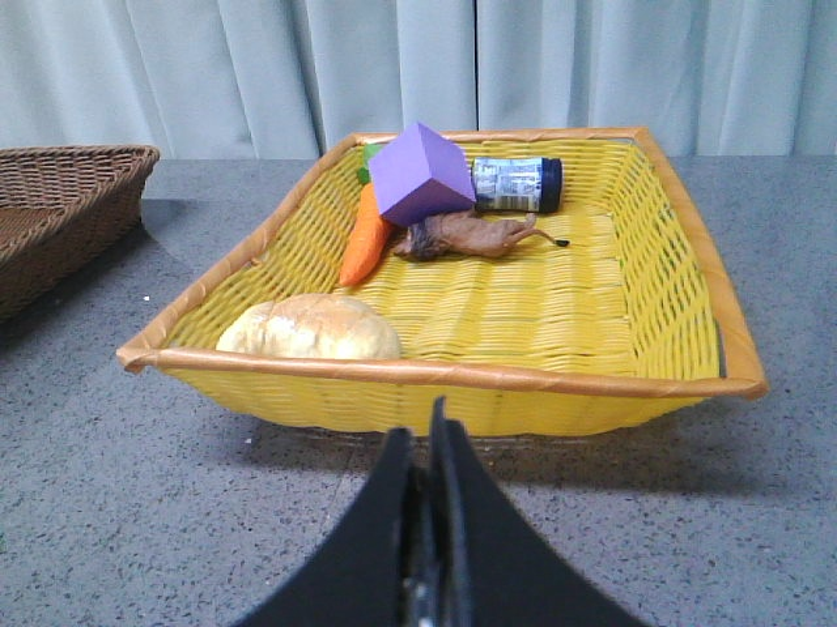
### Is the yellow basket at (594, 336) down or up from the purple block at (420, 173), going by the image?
down

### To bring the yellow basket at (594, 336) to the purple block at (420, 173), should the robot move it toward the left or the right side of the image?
left

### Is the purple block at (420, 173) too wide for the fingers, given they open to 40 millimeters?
yes

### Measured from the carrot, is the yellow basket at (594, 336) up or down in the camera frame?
down

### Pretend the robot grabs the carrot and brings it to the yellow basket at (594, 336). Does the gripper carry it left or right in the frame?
right

